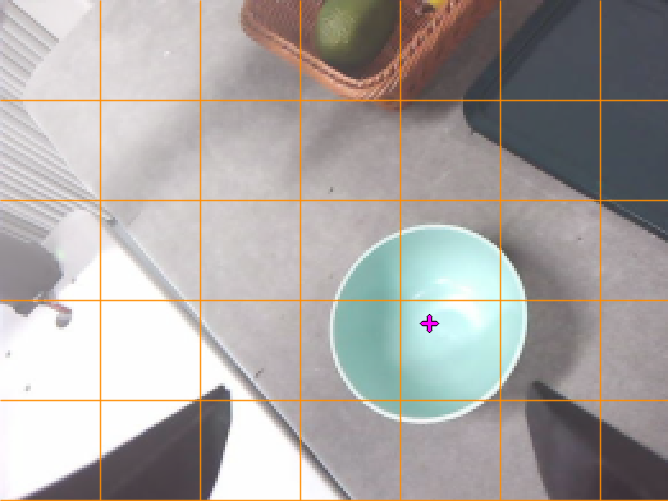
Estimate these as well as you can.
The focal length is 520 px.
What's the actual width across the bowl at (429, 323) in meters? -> 0.117 metres.
